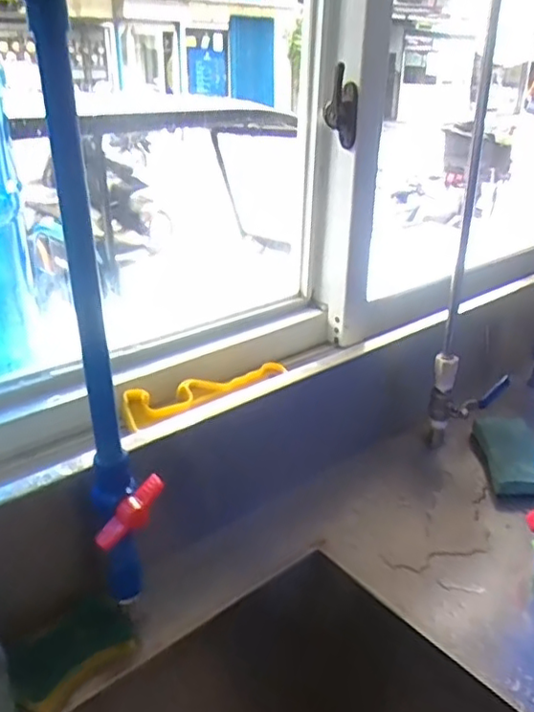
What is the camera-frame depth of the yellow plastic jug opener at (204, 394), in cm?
68.7
